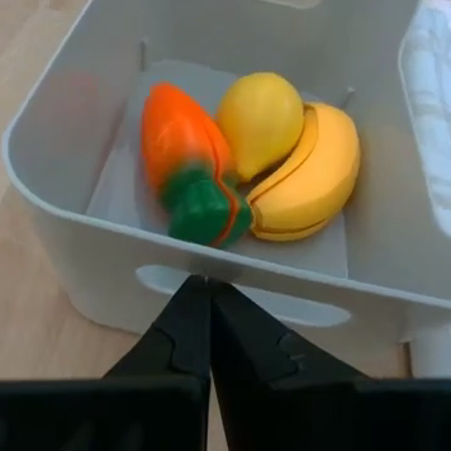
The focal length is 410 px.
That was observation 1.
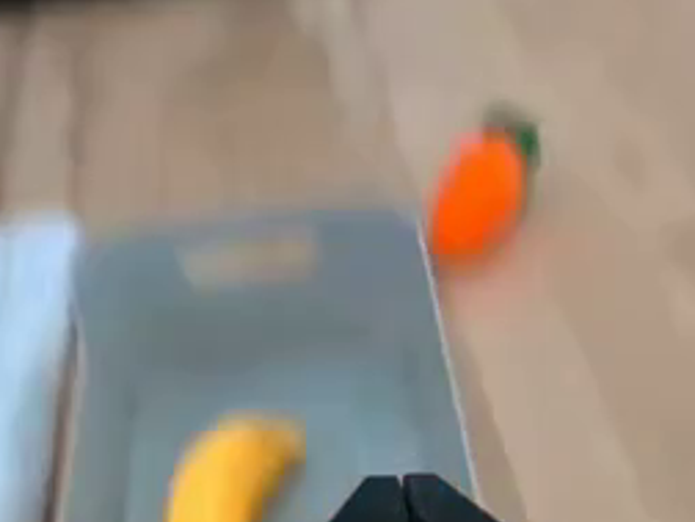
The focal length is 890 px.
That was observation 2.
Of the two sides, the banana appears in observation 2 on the left.
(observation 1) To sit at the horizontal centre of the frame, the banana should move left.
